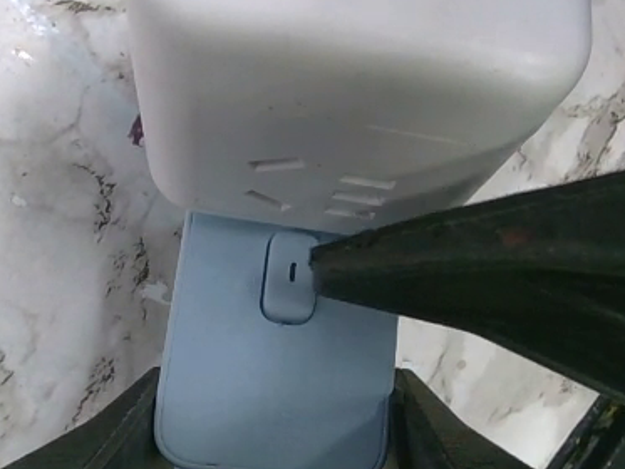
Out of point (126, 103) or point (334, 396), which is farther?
point (126, 103)

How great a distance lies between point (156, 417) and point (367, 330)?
0.042 meters

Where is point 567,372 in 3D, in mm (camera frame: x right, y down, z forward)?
(42, 23, 107)

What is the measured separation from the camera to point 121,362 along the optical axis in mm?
188

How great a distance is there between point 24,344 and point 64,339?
0.034 feet

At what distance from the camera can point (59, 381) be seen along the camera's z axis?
181 millimetres

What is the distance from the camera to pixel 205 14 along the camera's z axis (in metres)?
0.074

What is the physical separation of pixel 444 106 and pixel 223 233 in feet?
0.188

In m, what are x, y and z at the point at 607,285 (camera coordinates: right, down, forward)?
(0.039, 0.007, 0.087)

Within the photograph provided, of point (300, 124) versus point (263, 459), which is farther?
point (263, 459)

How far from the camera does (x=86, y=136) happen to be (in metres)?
0.180

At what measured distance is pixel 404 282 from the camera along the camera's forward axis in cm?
9.7

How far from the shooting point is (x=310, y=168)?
0.324 feet

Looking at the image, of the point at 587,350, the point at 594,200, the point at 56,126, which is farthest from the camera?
the point at 56,126

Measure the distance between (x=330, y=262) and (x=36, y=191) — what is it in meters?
0.106

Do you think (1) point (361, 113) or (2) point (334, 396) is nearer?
(1) point (361, 113)

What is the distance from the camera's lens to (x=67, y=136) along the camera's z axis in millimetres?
178

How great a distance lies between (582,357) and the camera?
10.6 centimetres

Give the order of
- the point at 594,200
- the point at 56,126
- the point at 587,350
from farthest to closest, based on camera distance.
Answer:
the point at 56,126 > the point at 587,350 > the point at 594,200

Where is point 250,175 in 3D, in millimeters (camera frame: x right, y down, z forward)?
(-9, -9, 102)

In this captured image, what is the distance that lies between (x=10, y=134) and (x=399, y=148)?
12.2 cm

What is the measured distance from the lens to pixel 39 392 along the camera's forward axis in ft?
0.587

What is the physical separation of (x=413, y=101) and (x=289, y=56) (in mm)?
16
